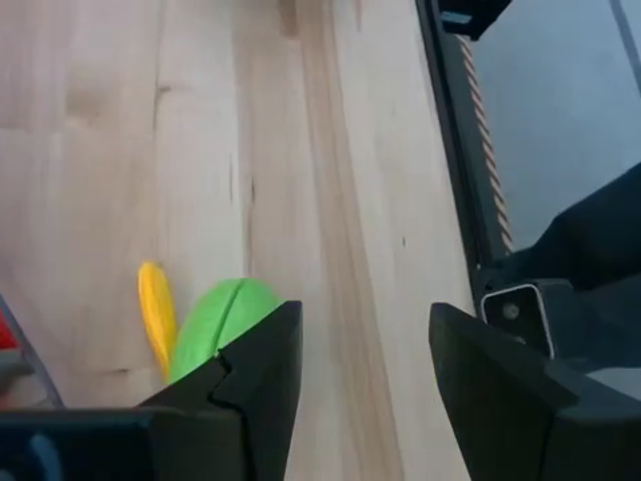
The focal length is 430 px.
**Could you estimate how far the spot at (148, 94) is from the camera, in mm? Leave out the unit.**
248

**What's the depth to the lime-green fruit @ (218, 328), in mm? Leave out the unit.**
179

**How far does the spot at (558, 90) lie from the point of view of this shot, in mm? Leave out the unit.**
1856

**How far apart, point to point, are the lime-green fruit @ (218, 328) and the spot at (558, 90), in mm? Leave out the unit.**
2110

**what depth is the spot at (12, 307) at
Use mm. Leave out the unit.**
197

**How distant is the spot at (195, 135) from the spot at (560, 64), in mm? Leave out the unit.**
2142

